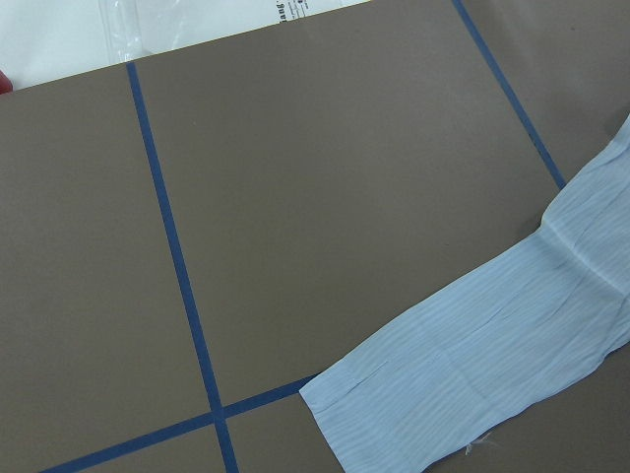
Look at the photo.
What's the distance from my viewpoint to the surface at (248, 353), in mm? 421 millimeters or so.
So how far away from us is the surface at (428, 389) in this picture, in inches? The surface at (428, 389) sits about 16.2 inches away.
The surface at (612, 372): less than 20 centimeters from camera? no
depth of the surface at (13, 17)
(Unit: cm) 66.6 centimeters, roughly.
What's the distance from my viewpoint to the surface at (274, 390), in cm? It's 41.0 centimeters away.
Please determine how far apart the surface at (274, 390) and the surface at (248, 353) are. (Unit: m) Around 0.041 meters, point to point.
